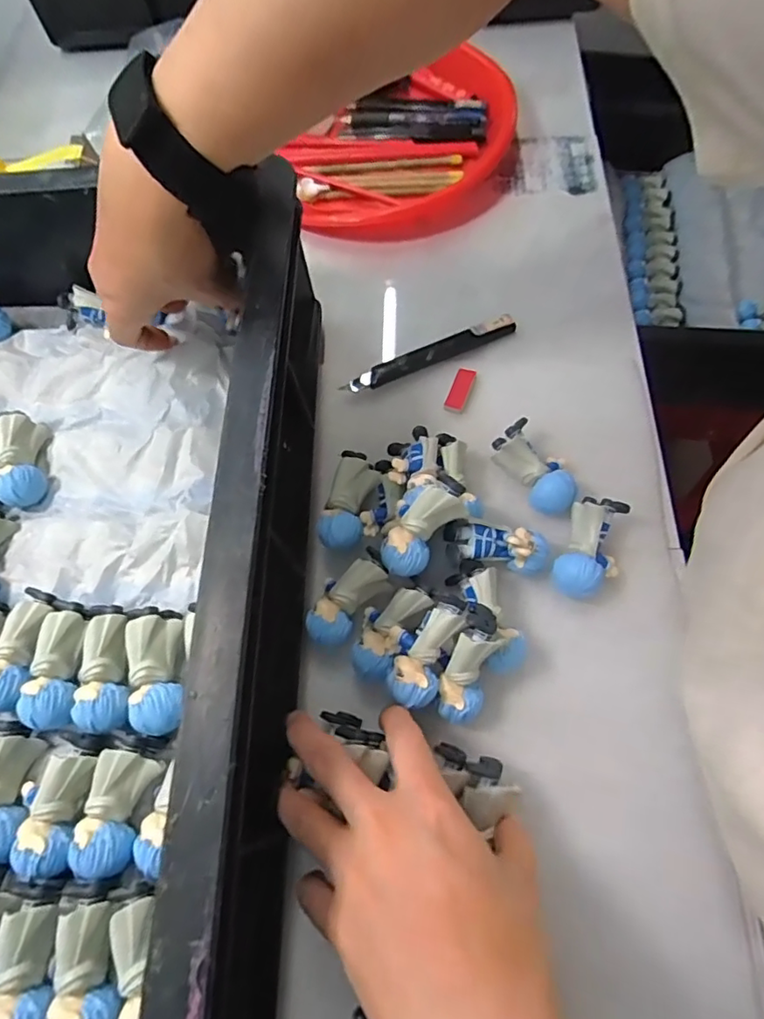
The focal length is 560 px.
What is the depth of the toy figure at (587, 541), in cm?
33.5
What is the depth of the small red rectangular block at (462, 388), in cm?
39.9
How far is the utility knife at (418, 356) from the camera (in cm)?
40.5
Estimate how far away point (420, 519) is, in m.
0.300
